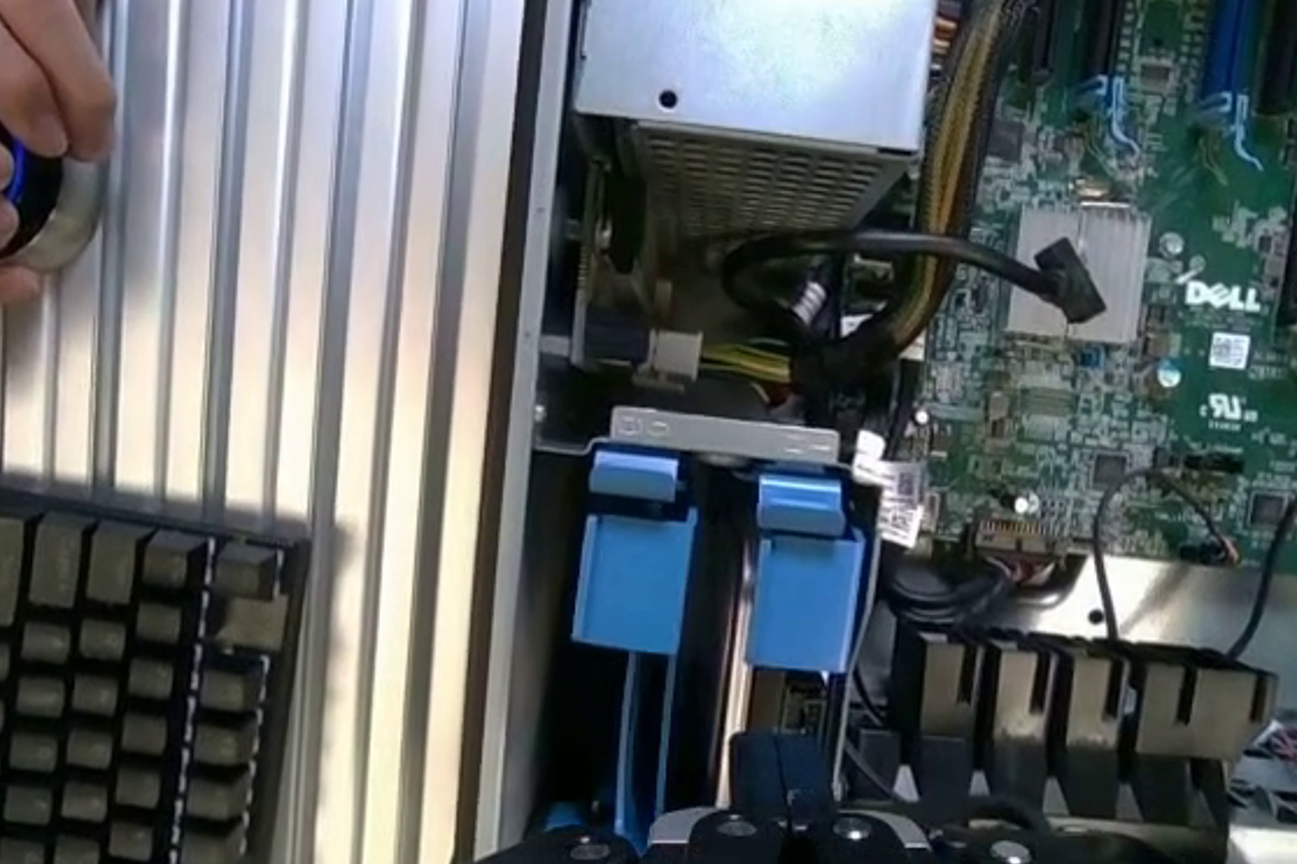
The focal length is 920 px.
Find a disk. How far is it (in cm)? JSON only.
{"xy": [802, 576], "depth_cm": 18.0}
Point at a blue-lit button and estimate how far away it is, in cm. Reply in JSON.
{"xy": [52, 229], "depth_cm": 30.8}
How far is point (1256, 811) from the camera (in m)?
0.261
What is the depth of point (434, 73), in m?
0.322
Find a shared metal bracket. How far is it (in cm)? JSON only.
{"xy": [723, 429], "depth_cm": 17.7}
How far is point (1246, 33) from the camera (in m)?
0.303
